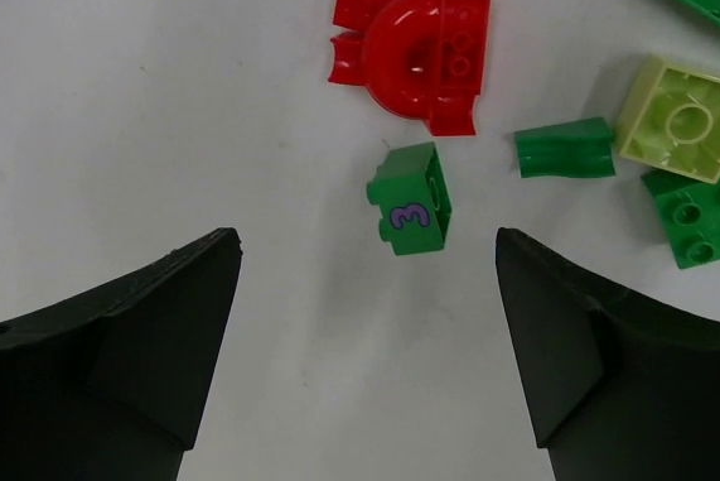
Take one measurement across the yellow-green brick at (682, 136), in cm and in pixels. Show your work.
Actual size ≈ 3.1 cm
Edge pixels: (672, 172), (702, 73)
Size in pixels = sqrt((702 - 672)^2 + (172 - 73)^2) = 103 px
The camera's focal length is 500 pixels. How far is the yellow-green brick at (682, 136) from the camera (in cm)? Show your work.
Depth = focal length * actual size / size in pixels = 500 * 3.1 / 103 = 15.0 cm
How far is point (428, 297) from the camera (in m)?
0.226
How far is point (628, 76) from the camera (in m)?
0.169
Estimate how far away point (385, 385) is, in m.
0.255
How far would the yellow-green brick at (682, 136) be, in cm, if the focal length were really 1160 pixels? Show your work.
Depth = focal length * actual size / size in pixels = 1160 * 3.1 / 103 = 34.9 cm
